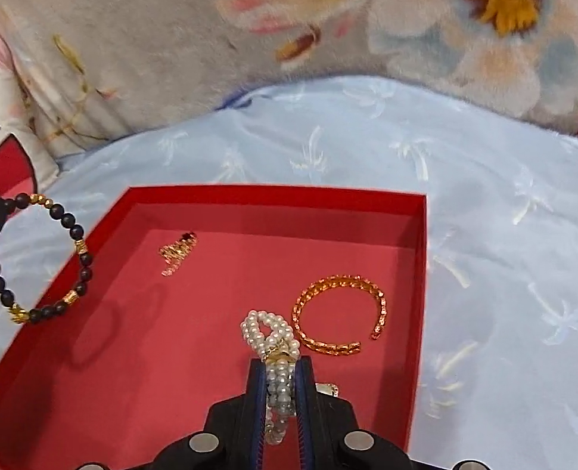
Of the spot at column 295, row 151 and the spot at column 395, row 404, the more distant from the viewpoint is the spot at column 295, row 151.
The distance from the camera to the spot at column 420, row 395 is 0.177 m.
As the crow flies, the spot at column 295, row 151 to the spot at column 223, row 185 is 0.081 m.
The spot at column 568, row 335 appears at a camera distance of 0.179 m.
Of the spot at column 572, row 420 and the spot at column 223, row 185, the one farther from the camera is the spot at column 223, row 185.
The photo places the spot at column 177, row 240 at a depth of 0.302 m.
